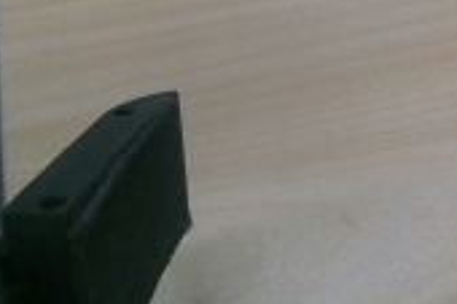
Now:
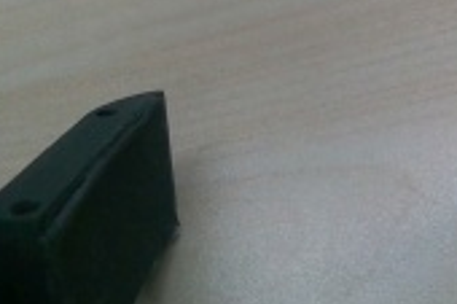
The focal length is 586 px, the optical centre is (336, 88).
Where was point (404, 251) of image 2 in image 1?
[342, 270]
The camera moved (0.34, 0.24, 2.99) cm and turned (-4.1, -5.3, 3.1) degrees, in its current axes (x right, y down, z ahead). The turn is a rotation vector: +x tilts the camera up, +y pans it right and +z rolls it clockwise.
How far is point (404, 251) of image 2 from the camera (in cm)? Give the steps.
Match in image 1: (342, 270)
Lens distortion: small
With the camera's turn undone = (342, 270) rotated by (4.1, 5.3, -3.1) degrees = (404, 224)
Parallax in y = 224 − 251 = -27 px
Pixels from centre = 224 − 88 = 136 px
Depth = (focal length × move down − pixels from centre × move ahead) / parallax = (586 × 0.24 − 136 × 2.99) / (-27) = (140.64 − 406.64) / (-27) = -266 / (-27) = 9.9 cm
